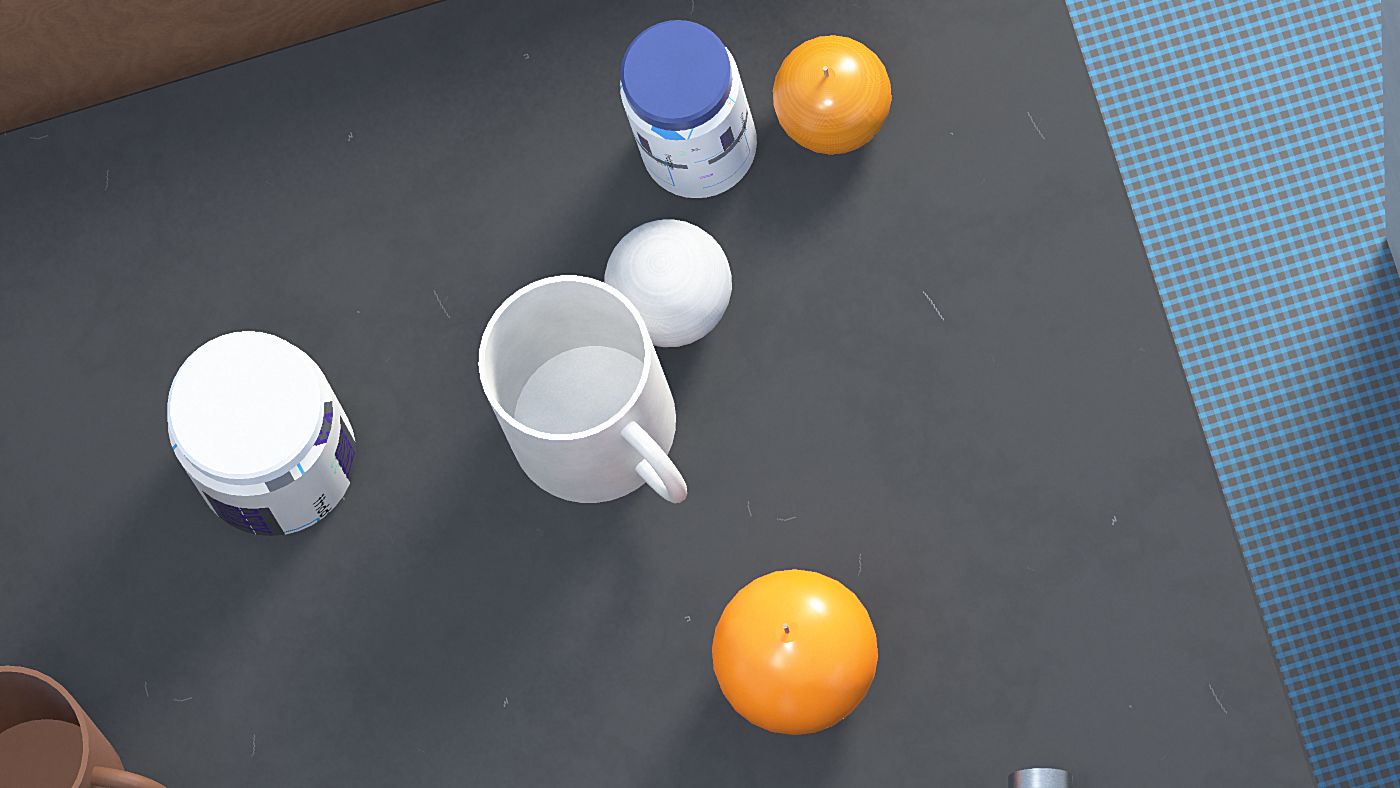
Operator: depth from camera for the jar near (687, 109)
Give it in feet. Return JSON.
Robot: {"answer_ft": 10.1}
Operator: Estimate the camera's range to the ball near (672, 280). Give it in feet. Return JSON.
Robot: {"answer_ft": 10.2}
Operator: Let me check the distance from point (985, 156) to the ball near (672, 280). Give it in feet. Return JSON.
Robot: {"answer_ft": 0.6}
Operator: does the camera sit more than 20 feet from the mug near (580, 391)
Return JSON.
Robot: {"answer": false}
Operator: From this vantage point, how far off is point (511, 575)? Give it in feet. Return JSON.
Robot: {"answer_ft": 10.3}
